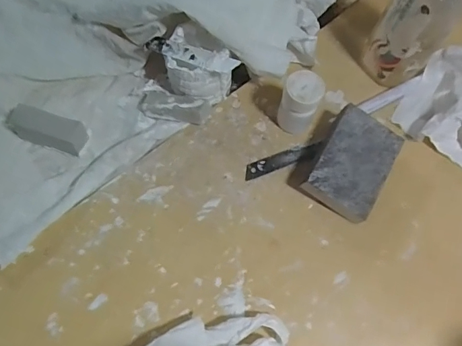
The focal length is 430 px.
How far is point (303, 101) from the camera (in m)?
0.413
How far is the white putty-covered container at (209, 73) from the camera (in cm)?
44.6
